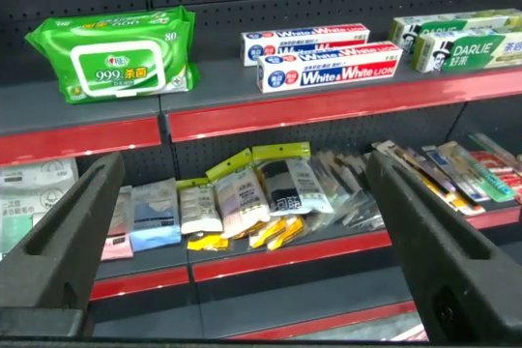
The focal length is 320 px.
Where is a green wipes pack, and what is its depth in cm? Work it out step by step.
Pixel: (115, 54)
Endpoints: (50, 62), (188, 49)
Size in pixels = √((188 - 50)² + (62 - 49)²) = 139 px
Real size ≈ 18.1 cm
Distance from the camera = focal length · real size / size in pixels = 320 · 18.1 / 139 = 41.7 cm
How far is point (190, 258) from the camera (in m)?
0.727
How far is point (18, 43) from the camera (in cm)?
60.4
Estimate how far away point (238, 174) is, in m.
0.801
